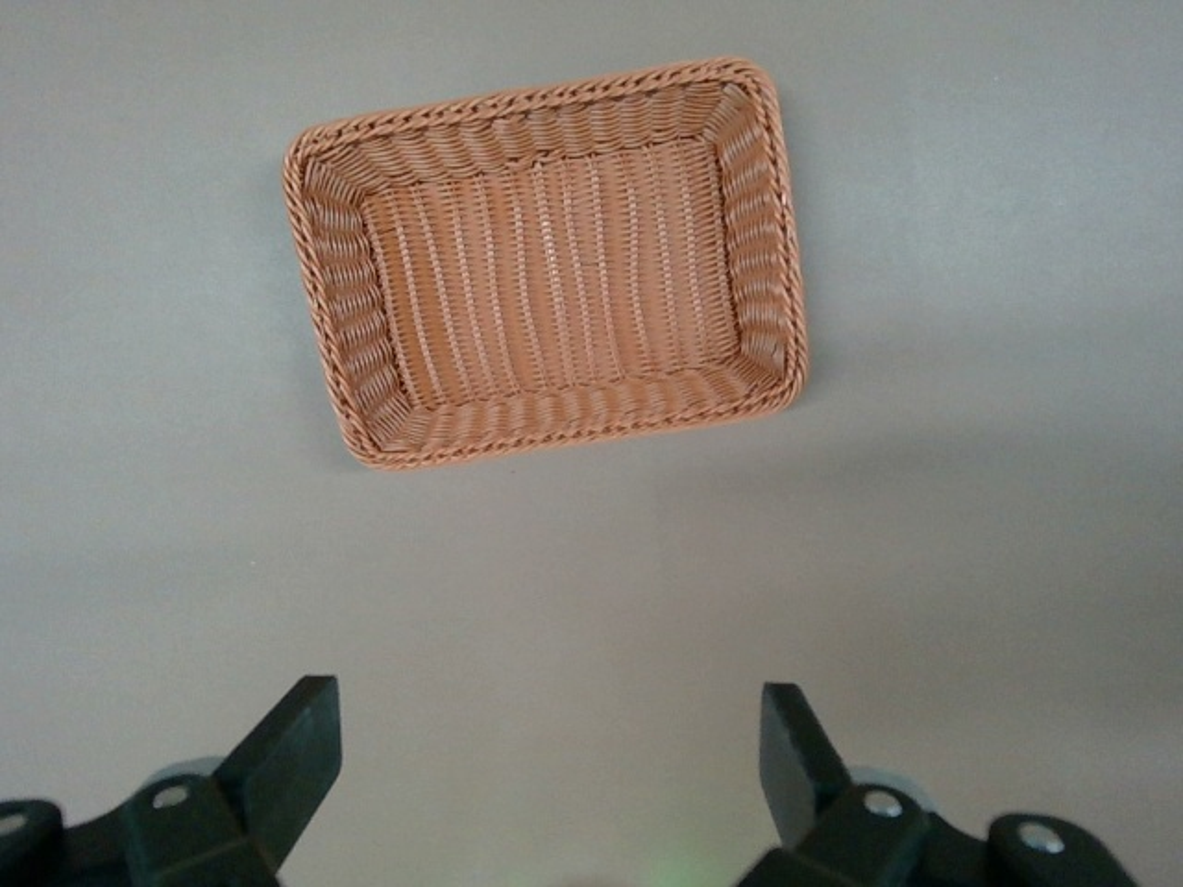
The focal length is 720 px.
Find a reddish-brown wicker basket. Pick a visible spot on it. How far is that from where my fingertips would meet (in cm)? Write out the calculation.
Where the fingertips would meet: at (552, 722), depth ≈ 16.4 cm
Reddish-brown wicker basket: at (548, 267), depth ≈ 55.7 cm
Ahead = object depth − fingertip depth = 55.7 − 16.4 = 39.3 cm
Right of the fingertips ≈ -2.8 cm
Down from the fingertips ≈ -20.6 cm
Straight-line distance = √(ahead² + right² + down²) = √(39.3² + (-2.8)² + (-20.6)²) = 44.5 cm
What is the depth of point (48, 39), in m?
0.528
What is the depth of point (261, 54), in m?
0.531
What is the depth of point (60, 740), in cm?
64.3
